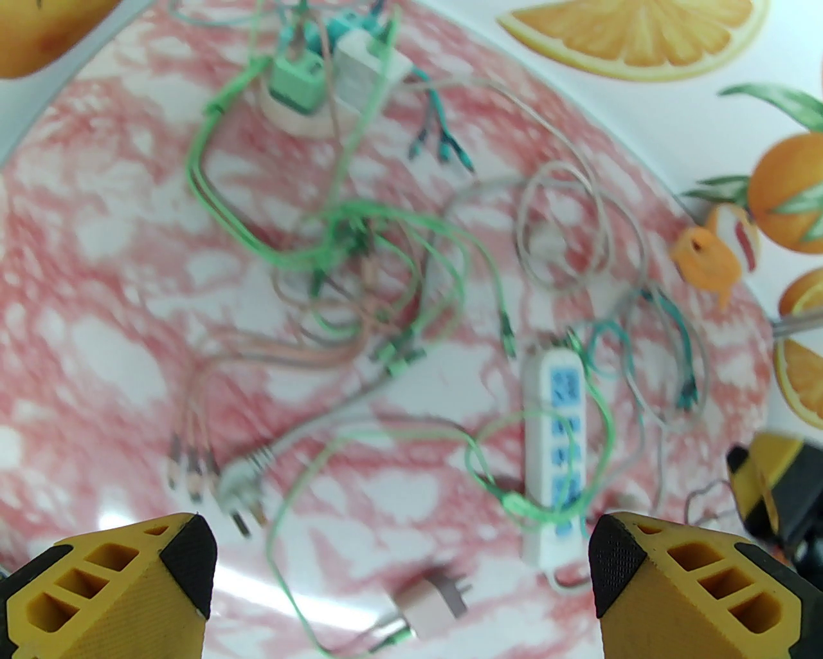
Tearing strips off a print of this image starting at its top, which of the pale pink square plug located at (431, 609) or the white adapter located at (367, 71) is torn away first?
the white adapter

Moving the center of a region of interest from the pale pink square plug located at (431, 609) over to the green adapter located at (295, 80), is the horizontal move to the left or right?
left

Suppose the green adapter located at (295, 80) was accidentally set down in the pale pink square plug located at (431, 609)'s spot. To return it, should it go right or left in this view?
left

